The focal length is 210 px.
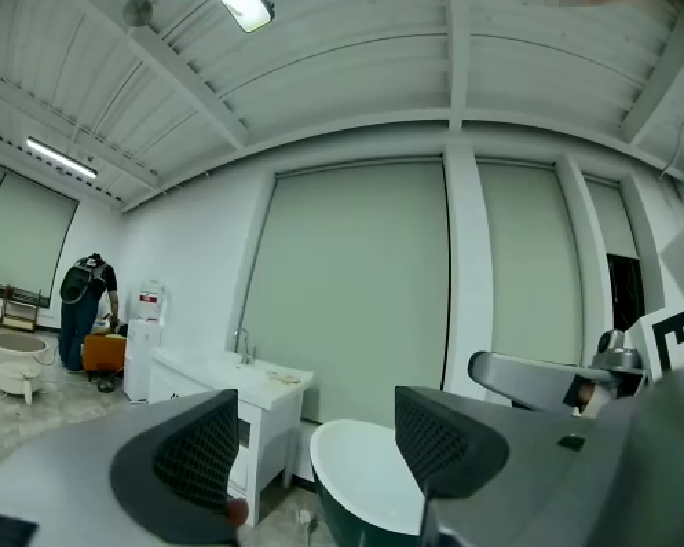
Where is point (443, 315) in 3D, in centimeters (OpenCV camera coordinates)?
(62.9, 25.2, 120.3)

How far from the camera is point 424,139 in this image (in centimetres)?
140.4

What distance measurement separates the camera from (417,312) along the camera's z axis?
1.25 meters

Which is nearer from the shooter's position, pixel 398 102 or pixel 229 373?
pixel 229 373

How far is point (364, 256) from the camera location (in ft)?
4.75

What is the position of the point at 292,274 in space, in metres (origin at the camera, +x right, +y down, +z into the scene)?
(-0.380, 0.003, 1.569)

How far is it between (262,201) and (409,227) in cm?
128.9

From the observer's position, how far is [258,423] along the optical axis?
0.70 m

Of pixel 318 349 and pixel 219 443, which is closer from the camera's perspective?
pixel 219 443

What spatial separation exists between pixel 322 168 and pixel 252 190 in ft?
2.21

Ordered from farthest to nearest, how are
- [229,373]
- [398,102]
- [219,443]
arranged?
1. [398,102]
2. [229,373]
3. [219,443]

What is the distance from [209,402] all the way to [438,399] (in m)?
0.09

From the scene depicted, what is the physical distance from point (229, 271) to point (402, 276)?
4.428 ft

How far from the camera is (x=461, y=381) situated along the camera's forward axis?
3.108 feet

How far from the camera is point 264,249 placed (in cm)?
171.8

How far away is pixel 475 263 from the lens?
110.5cm

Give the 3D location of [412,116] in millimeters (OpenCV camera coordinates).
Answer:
(526, -1167, 1321)

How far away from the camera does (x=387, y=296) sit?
1328 millimetres

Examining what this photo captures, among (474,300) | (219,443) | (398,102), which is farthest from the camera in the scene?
(398,102)

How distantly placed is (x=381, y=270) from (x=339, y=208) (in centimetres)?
61.9

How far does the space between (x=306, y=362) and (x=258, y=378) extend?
347 millimetres

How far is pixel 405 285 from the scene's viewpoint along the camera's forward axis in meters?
1.32

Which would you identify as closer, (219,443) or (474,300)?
(219,443)
